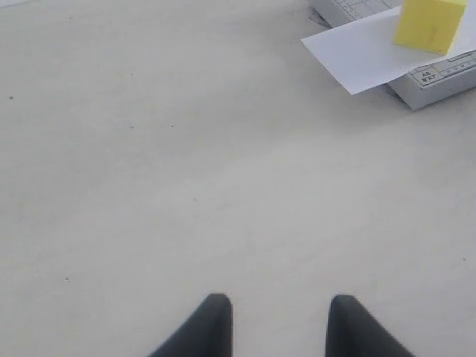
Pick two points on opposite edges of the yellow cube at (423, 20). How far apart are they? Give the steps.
Actual span ≈ 6.0 cm
Edges: (400, 15), (457, 28)
Span in pixels = √((457 − 400)² + (28 − 15)²) = 58 px
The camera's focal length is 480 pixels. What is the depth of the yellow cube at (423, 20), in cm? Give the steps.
Depth = focal length × actual span / span in pixels = 480 × 6.0 / 58 = 49.7 cm
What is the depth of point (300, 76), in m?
0.556
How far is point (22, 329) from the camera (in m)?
0.377
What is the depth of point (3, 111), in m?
0.502
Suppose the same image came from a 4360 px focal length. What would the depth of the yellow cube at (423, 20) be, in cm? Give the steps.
Depth = focal length × actual span / span in pixels = 4360 × 6.0 / 58 = 451.0 cm
